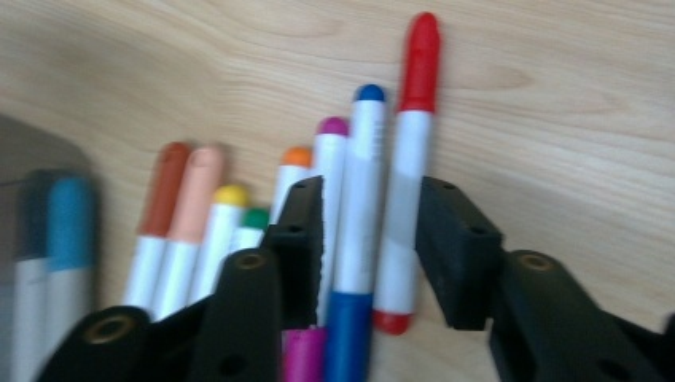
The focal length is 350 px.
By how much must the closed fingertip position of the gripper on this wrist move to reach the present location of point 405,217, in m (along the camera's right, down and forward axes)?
(0.018, 0.004, 0.026)

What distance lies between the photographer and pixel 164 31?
19.9cm

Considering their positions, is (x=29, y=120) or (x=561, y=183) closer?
(x=561, y=183)

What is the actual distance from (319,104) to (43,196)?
0.487 ft

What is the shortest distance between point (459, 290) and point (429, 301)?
0.239 ft

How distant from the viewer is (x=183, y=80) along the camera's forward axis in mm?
190

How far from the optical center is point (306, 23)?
17.8 cm

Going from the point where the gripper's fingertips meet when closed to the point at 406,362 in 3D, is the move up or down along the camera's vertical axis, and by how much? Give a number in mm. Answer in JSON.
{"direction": "down", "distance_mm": 64}

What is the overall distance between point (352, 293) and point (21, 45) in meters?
0.27

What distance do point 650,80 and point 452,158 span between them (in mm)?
82

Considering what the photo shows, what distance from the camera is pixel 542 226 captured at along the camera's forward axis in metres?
0.14

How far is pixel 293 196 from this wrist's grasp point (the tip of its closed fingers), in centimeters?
2.7

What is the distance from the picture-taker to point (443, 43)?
0.525ft

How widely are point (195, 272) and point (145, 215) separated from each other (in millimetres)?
38

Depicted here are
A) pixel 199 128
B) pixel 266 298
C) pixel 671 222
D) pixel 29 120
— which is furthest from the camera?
pixel 29 120

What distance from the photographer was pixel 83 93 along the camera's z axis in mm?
206

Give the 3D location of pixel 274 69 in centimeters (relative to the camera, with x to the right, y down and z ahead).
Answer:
(-3.2, -6.3, 17.8)

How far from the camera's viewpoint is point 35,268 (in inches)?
6.63

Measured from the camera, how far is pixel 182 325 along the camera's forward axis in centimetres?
6.4

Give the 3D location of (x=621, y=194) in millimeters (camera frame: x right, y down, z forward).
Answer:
(111, 2, 134)

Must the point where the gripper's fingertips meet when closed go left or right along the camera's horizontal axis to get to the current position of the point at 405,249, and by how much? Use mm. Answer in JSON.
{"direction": "right", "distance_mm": 18}

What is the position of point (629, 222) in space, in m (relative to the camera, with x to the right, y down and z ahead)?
(0.113, 0.012, 0.132)

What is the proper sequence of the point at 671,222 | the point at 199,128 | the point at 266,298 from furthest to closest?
the point at 199,128
the point at 671,222
the point at 266,298

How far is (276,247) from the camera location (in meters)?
0.08

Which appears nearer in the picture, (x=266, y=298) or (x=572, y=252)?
(x=266, y=298)

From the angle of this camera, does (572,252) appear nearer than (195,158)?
Yes

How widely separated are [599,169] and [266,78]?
0.15 m
